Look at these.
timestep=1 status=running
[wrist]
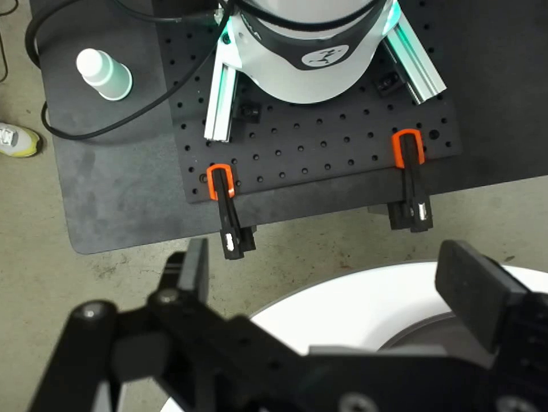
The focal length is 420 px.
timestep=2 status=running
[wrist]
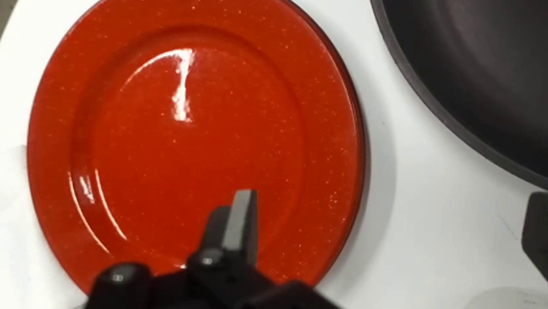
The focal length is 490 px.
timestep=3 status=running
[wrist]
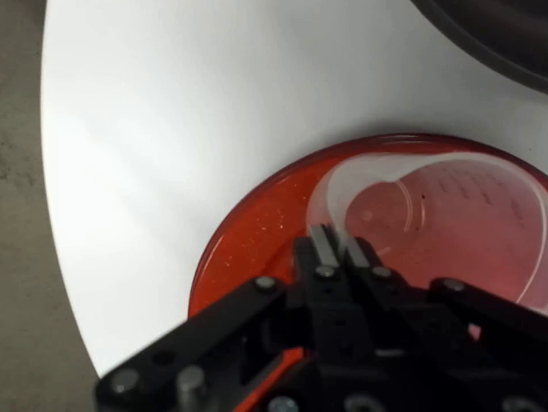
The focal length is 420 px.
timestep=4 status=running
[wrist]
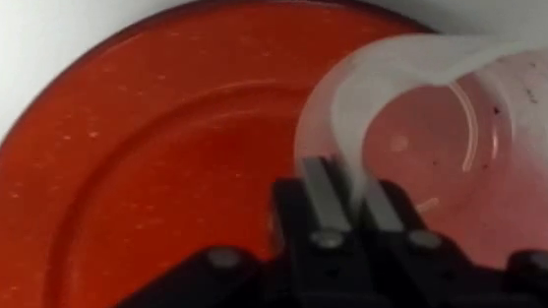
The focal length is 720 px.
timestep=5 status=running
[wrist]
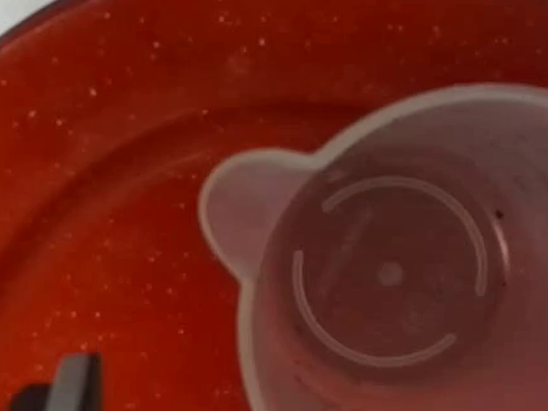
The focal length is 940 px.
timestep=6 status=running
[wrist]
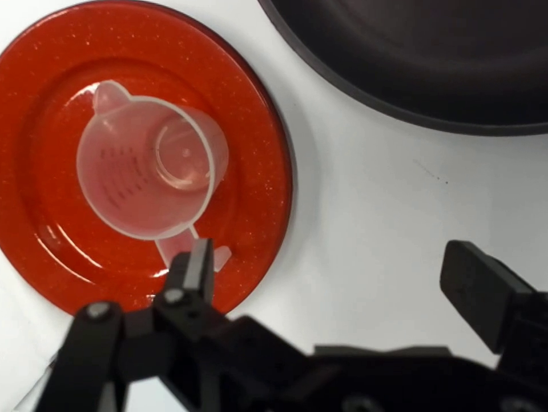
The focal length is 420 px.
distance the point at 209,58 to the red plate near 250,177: 85 mm
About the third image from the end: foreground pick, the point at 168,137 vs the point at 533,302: the point at 533,302
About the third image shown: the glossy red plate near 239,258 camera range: 253 mm
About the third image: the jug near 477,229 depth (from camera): 222 mm
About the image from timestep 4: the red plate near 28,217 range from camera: 286 mm
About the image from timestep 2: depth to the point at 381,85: 326 mm
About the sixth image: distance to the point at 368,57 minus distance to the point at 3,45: -58 mm
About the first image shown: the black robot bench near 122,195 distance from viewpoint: 505 mm
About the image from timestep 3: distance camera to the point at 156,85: 254 mm
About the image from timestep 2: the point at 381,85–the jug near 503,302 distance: 159 mm
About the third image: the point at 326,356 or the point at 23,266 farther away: the point at 23,266
